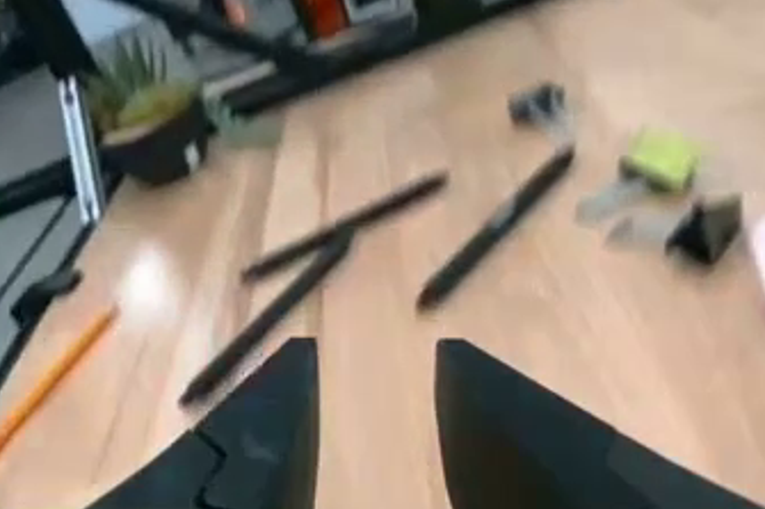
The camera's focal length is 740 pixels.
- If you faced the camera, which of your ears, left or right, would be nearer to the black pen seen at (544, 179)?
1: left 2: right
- 1: left
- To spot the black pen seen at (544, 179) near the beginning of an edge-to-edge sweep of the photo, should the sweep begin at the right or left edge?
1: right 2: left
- 1: right
